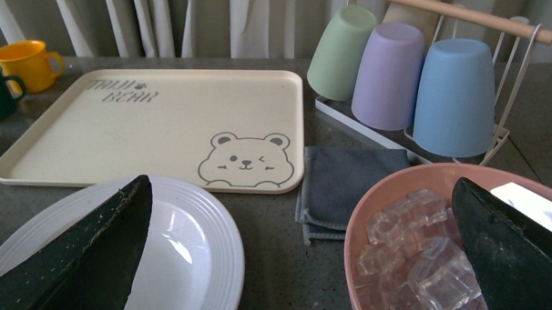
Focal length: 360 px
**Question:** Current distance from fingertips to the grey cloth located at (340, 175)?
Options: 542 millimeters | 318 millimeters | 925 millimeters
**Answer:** 318 millimeters

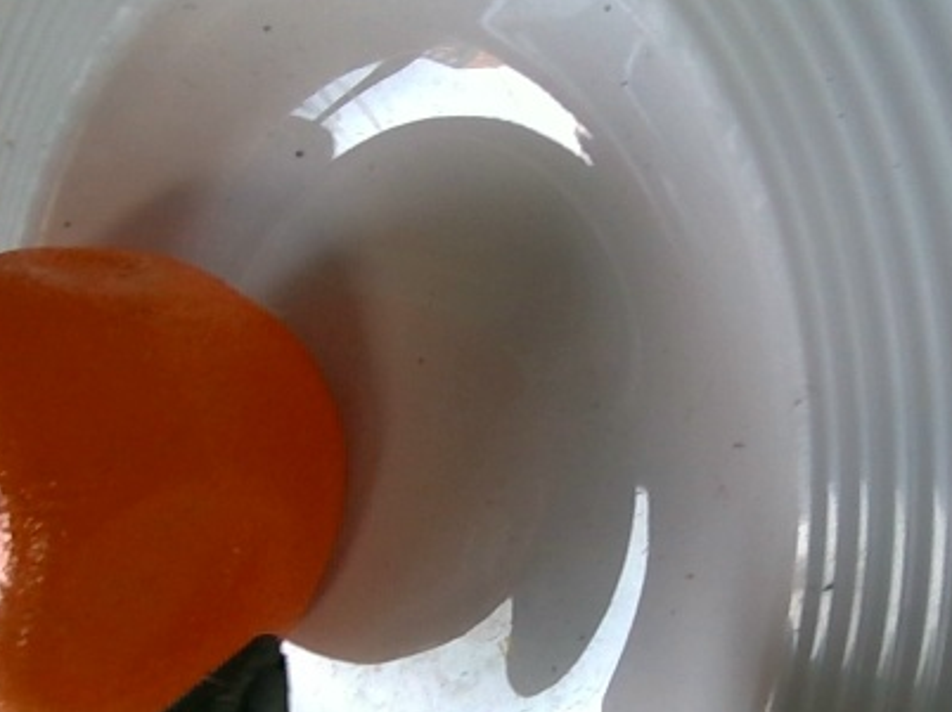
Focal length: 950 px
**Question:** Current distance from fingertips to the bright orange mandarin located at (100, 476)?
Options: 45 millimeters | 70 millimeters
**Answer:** 70 millimeters

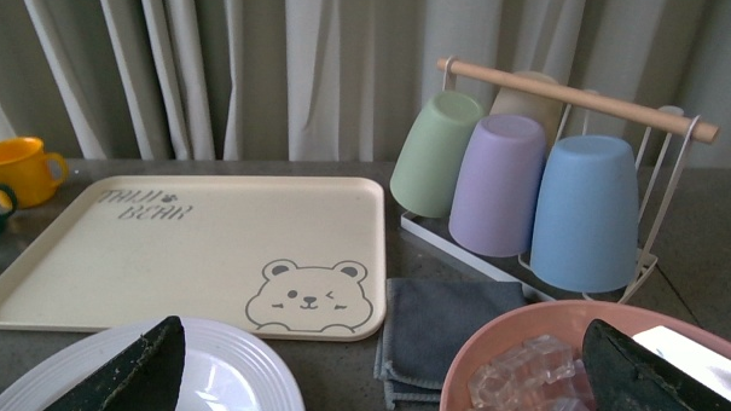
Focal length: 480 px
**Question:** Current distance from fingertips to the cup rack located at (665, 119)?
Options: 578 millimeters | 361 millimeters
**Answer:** 361 millimeters

